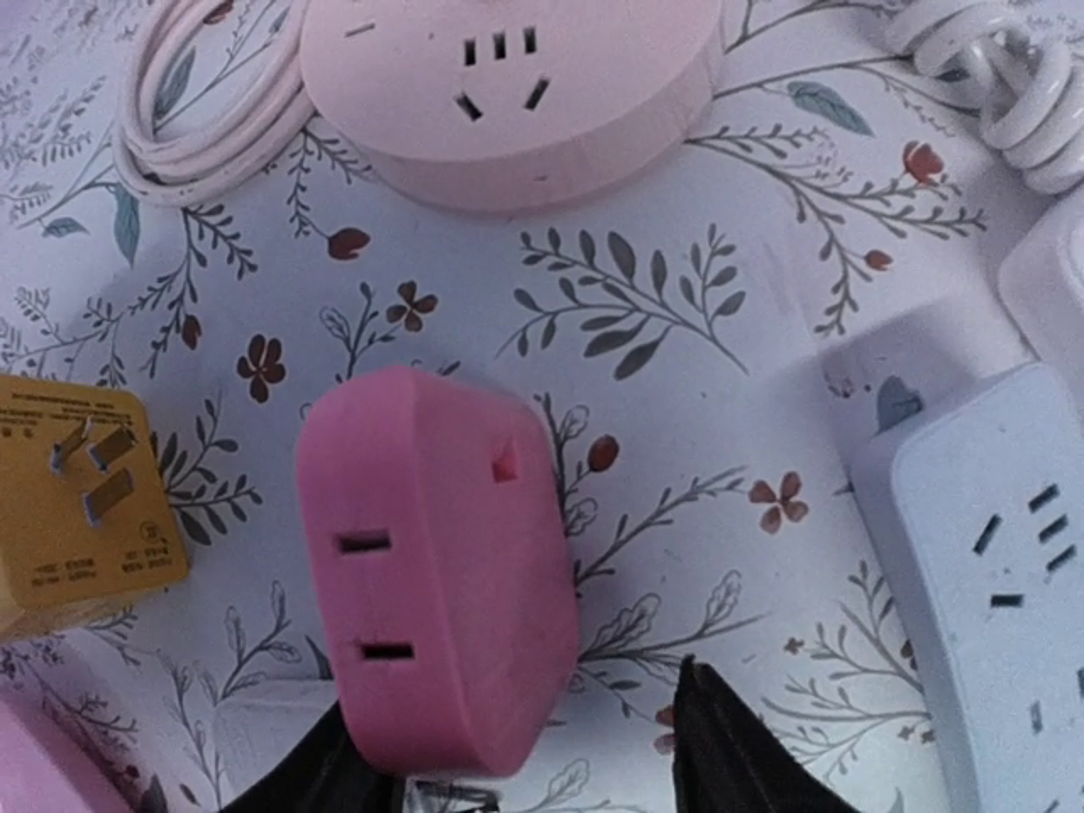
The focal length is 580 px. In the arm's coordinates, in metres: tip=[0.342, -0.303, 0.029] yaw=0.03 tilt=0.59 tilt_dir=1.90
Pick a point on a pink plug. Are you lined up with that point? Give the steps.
Pink plug: at (441, 578)
Spot straight below the gripper: (538, 691)
Offset right in the picture ≈ -0.003 m
Offset up in the picture ≈ 0.028 m
Picture right, in the arm's axes = (cos(yaw), sin(yaw)) = (cos(0.03), sin(0.03)) = (1.000, 0.030)
Picture up, in the arm's axes = (-sin(yaw), cos(yaw)) = (-0.030, 1.000)
Move = offset right × picture right + offset up × picture up = -0.003 × (1.000, 0.030) + 0.028 × (-0.030, 1.000) = (-0.004, 0.028) m
New position = tip + move = (0.342, -0.303) + (-0.004, 0.028) = (0.338, -0.275) m
Length of the move = √((-0.004)² + 0.028²) = 0.028 m
Lined up (within 0.02 m)? 0.028 ≥ 0.02, so no
